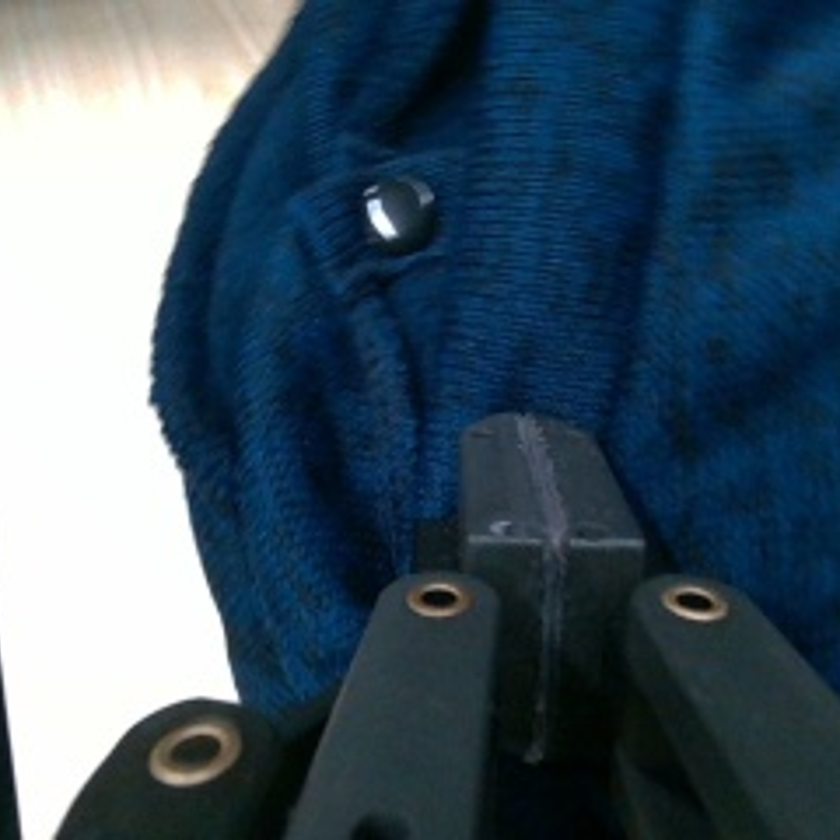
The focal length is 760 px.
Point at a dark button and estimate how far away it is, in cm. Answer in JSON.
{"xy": [397, 211], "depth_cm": 12.8}
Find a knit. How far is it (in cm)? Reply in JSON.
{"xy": [838, 264], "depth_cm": 11.4}
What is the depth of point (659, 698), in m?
0.063
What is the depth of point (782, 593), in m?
0.093
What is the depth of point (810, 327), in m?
0.109
